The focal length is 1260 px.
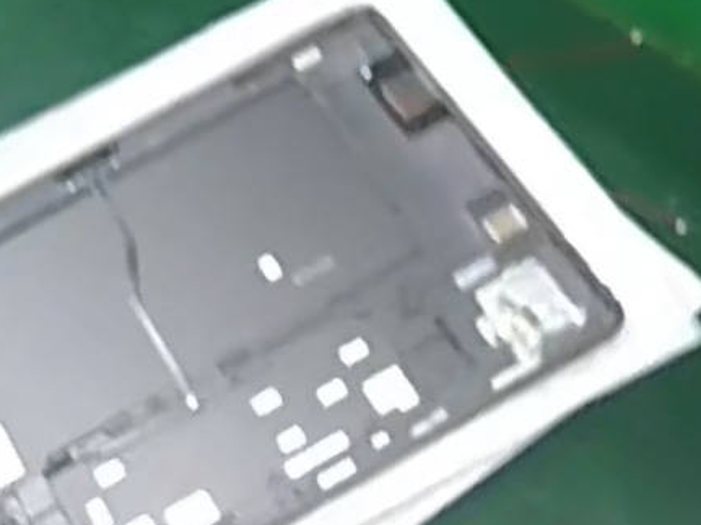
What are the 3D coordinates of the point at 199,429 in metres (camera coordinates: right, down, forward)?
(-0.052, 0.057, 0.426)

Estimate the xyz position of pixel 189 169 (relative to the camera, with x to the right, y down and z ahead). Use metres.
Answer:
(-0.061, -0.035, 0.477)

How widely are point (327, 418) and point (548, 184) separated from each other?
118mm

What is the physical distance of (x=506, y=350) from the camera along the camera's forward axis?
0.432m

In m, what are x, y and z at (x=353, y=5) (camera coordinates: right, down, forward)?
(0.000, -0.099, 0.501)

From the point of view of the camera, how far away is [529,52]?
1.620ft

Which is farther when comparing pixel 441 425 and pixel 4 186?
pixel 4 186

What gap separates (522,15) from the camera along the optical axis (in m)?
0.505

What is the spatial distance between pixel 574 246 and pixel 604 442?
70 millimetres

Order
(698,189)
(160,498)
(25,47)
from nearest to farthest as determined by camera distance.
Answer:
(160,498)
(698,189)
(25,47)

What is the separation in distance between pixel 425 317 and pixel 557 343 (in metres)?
0.045

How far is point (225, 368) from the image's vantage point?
43.6cm

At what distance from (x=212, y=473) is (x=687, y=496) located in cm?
15.4

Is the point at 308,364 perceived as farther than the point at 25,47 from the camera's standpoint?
No

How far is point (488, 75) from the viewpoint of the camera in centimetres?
48.7

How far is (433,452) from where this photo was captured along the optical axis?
1.372 ft

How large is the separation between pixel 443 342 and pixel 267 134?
10.8 cm

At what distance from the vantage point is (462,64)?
1.604 ft

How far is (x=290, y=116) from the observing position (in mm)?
485

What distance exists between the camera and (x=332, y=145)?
18.82 inches

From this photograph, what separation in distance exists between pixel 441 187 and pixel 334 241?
44mm

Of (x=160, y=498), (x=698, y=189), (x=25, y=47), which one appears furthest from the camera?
(x=25, y=47)
